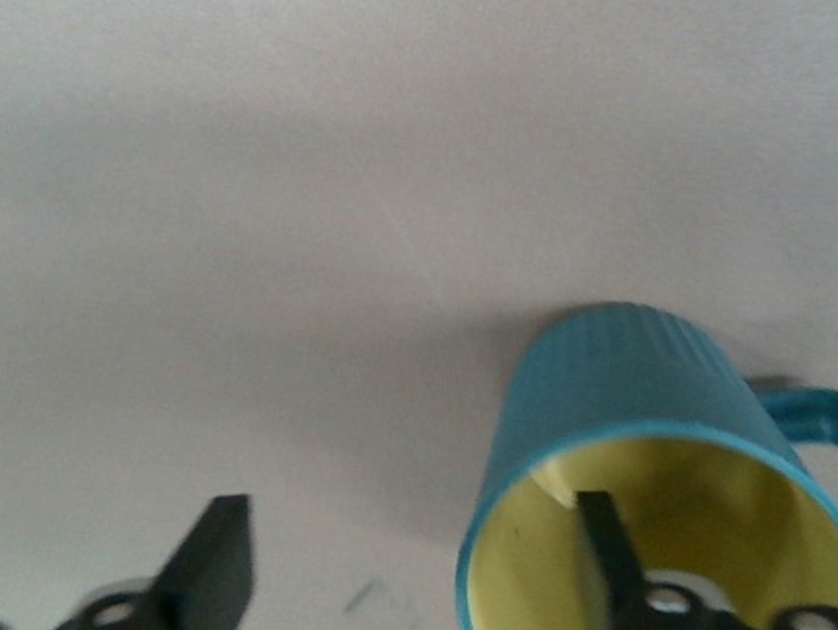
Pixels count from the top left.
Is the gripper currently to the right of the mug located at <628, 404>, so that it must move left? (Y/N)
N

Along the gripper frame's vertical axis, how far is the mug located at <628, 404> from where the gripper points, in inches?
1.0in up

